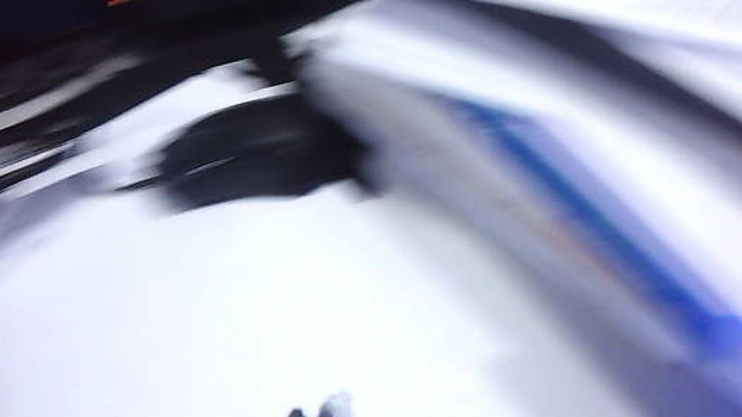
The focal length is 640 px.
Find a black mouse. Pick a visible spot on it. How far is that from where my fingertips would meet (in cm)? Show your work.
Where the fingertips would meet: pixel (309, 415), depth ≈ 9.6 cm
Black mouse: pixel (269, 146), depth ≈ 34.2 cm
Forward = object depth - fingertip depth = 34.2 - 9.6 = 24.6 cm
Right of the fingertips ≈ -4.5 cm
Down from the fingertips ≈ -4.8 cm
Straight-line distance = √(forward² + right² + down²) = √(24.6² + (-4.5)² + (-4.8)²) = 25.5 cm
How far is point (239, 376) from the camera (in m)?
0.254
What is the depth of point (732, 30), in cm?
19.8
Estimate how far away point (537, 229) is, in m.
0.290
